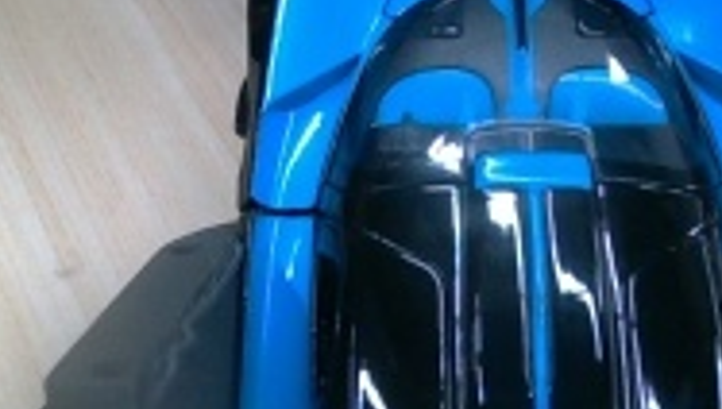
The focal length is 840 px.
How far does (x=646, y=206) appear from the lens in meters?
0.08

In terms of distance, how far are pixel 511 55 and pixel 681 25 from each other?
18 mm

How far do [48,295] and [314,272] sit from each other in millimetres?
106

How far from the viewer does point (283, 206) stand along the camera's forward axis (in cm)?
8.4

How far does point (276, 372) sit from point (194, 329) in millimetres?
12

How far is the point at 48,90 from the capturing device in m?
0.20

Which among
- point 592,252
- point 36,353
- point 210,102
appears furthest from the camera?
point 210,102

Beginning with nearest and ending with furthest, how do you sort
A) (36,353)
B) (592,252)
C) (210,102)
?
(592,252) < (36,353) < (210,102)

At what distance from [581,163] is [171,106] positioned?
0.418 ft

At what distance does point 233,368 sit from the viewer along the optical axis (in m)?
0.08

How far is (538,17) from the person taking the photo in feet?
0.29

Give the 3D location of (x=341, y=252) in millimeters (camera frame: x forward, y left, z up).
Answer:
(83, 2, -5)

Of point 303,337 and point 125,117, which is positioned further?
point 125,117

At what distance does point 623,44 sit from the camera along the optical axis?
8.5 cm

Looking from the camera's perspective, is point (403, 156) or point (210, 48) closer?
point (403, 156)

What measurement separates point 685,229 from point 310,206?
0.04 metres

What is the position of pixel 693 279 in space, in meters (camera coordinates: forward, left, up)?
(0.077, -0.032, -0.007)

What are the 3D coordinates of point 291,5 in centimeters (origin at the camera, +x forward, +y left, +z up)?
(9.1, 0.7, 2.1)

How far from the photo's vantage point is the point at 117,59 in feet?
0.65

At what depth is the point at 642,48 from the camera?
0.09 meters

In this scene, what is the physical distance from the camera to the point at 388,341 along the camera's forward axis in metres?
0.08

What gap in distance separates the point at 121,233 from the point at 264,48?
0.10 m

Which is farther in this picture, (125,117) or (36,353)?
(125,117)
